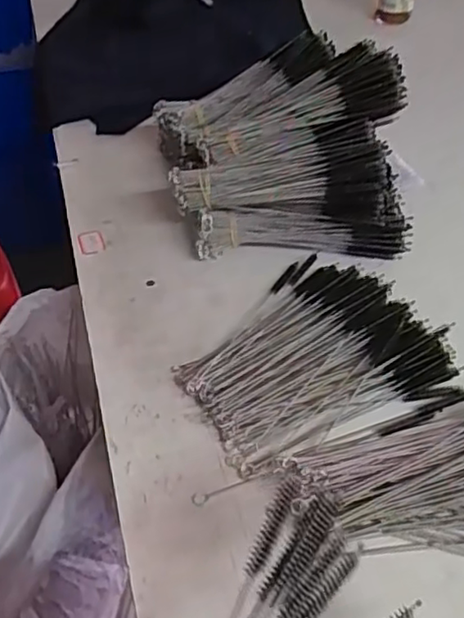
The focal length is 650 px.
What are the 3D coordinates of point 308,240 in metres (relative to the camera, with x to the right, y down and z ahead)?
(0.074, -0.065, 0.633)

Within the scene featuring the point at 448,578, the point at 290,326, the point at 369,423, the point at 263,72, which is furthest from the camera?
the point at 263,72

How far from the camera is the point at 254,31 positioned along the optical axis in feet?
3.756

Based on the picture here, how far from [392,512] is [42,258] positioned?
1.310 metres

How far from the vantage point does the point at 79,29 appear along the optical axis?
106.6 centimetres

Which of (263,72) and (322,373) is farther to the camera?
(263,72)

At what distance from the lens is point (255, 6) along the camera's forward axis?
1.141 metres

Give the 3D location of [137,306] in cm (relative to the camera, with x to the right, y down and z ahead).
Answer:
(-8.8, -0.2, 59.9)

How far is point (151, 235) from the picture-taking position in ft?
2.236

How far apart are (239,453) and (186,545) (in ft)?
0.259

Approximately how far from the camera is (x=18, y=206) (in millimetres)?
1465

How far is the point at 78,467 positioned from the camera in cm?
64.8

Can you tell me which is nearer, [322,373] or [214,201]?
[322,373]

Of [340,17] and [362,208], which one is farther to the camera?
[340,17]

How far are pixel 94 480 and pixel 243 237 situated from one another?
29.2 centimetres

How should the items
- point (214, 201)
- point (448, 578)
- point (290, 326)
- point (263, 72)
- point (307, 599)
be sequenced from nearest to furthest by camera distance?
point (307, 599) → point (448, 578) → point (290, 326) → point (214, 201) → point (263, 72)

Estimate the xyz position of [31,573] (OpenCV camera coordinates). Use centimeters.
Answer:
(-19.4, 25.6, 61.6)

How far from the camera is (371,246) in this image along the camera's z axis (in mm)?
630

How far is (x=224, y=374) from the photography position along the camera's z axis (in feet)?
1.683

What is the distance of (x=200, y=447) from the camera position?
1.574 feet

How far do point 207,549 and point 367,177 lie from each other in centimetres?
34.4

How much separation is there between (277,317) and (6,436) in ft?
1.188

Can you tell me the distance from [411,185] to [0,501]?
1.898ft
